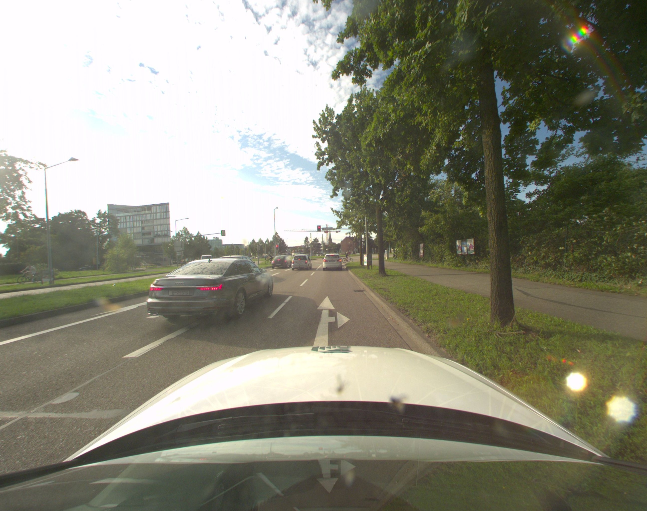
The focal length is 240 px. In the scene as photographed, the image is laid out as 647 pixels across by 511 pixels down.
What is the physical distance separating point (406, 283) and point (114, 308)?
10664 millimetres

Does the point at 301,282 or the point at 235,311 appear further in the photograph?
the point at 301,282

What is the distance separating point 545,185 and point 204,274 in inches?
575

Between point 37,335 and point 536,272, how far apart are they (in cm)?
1495

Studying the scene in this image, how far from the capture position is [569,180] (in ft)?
31.0

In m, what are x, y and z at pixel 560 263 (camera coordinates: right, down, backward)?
(8.40, 0.35, -8.74)

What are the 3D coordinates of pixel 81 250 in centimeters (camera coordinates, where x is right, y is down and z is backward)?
(-5955, -82, -5855)

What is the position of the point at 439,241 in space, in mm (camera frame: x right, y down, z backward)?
(8361, -949, -18188)

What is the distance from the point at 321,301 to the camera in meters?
8.08

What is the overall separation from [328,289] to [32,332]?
27.3 ft

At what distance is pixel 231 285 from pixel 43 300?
792 cm

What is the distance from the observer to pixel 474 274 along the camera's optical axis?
462 inches

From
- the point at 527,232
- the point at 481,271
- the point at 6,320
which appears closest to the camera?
the point at 6,320

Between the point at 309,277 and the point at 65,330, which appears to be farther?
the point at 309,277

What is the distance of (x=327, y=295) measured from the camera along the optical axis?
9.04m

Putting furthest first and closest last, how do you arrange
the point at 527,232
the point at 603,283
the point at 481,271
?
the point at 481,271 → the point at 527,232 → the point at 603,283

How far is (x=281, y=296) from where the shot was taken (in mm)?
8957

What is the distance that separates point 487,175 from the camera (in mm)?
4185

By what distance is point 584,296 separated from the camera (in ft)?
20.8

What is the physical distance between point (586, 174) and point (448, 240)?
7.24 metres

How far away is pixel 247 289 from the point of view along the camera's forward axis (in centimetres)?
669

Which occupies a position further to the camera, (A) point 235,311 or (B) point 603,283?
(B) point 603,283

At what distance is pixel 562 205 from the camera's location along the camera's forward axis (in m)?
10.2
